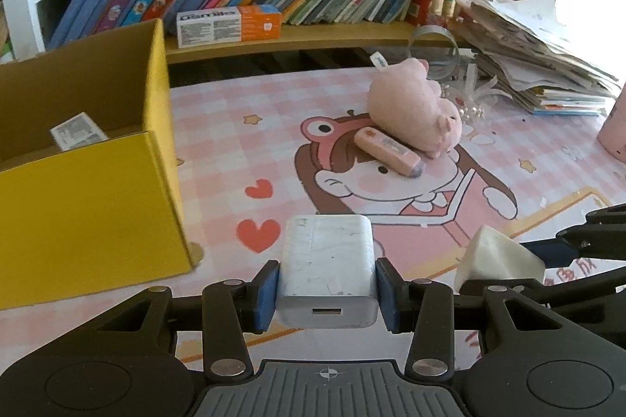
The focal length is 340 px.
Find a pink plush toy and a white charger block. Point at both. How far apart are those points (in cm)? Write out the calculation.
Pink plush toy: at (407, 105), depth ≈ 33.1 cm
White charger block: at (327, 261), depth ≈ 14.0 cm
Difference across the image ≈ 13.4 cm
Depth difference = 33.1 - 14.0 = 19.1 cm
Straight-line distance = √(difference across the image² + depth difference²) = √(13.4² + 19.1²) = 23.3 cm
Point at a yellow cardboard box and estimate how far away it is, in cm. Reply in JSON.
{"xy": [53, 224], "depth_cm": 14.8}
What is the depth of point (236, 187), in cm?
29.4
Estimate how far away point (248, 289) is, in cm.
10.5
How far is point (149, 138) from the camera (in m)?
0.147
